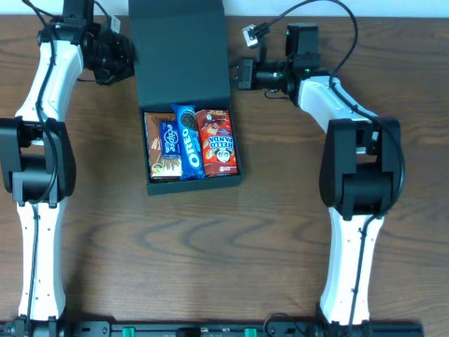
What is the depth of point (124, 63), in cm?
85.4
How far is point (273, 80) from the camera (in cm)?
85.6
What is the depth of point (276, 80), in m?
0.85
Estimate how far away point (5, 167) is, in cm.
61.1
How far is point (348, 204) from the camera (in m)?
0.59
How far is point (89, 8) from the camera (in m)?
0.80
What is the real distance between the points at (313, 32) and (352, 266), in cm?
42.2
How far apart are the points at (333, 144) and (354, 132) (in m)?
0.03
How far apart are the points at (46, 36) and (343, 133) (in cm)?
49.3
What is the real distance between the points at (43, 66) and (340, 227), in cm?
51.1
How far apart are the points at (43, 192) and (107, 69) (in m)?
0.34
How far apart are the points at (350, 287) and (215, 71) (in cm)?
51.2
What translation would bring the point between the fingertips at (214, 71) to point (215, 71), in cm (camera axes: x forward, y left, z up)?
-0.5, -0.2, -0.1
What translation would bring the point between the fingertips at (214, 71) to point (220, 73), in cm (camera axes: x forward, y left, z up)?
-1.1, -1.1, -0.6
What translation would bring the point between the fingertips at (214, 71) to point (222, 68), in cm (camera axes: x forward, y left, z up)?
-1.5, -1.5, 0.3
